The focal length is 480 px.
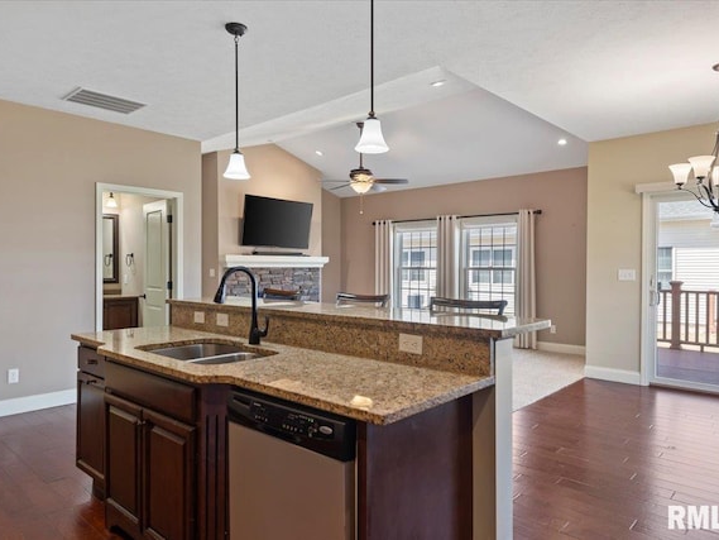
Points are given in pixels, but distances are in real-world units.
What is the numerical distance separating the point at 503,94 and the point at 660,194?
228 centimetres

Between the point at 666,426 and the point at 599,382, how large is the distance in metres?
1.46

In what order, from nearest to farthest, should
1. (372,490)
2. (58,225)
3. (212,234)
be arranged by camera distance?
(372,490) < (58,225) < (212,234)

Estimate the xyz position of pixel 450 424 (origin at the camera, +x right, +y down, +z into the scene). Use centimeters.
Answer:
(34, 58, 179)

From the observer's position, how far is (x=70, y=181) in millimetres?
4573

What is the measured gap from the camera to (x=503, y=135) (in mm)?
6479

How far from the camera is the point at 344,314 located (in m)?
2.34

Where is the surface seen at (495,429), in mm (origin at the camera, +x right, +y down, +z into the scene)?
(526, 613, 1831)

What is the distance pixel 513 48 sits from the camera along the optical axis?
10.3 ft

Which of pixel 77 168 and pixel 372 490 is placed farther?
pixel 77 168

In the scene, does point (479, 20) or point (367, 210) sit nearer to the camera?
point (479, 20)

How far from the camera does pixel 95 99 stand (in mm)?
4148

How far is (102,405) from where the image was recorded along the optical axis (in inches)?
100.0

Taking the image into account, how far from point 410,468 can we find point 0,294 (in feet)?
13.8

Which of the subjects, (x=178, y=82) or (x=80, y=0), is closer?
(x=80, y=0)

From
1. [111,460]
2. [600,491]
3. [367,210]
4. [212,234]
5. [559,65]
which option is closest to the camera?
[111,460]

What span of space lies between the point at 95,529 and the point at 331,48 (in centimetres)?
312

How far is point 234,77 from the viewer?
3.74m

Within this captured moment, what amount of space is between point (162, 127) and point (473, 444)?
15.0ft

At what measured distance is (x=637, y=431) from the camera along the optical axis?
371 cm

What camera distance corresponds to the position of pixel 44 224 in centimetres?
443

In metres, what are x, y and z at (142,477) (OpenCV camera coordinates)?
(-0.95, 0.91, 2.11)

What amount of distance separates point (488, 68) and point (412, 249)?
562cm
